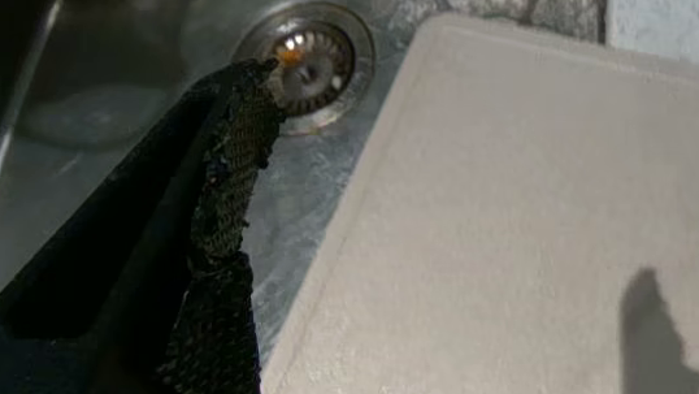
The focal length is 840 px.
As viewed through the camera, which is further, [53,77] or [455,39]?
[53,77]

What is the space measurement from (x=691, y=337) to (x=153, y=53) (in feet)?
1.68

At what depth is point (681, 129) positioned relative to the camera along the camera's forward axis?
1.023 feet

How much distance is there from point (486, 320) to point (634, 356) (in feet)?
0.18

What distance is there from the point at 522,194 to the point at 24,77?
526mm

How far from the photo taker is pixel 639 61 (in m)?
0.33

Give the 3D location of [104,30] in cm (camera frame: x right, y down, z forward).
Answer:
(-19.4, -13.6, 71.9)

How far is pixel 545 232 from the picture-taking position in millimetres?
318

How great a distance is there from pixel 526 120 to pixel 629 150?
1.73 inches

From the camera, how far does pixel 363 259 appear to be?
1.118 feet

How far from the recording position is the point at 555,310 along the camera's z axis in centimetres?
30.7

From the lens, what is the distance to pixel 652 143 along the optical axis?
0.31 m

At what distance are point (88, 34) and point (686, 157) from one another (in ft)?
1.80

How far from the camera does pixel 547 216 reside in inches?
12.57

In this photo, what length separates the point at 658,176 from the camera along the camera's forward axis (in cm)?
30.9

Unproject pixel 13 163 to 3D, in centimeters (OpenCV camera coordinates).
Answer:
(-24.8, -2.8, 69.6)

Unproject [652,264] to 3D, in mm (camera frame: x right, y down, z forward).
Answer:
(111, 26, 299)

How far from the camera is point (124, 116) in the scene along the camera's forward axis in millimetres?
679

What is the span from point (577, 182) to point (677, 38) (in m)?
0.07

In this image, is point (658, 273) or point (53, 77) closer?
point (658, 273)
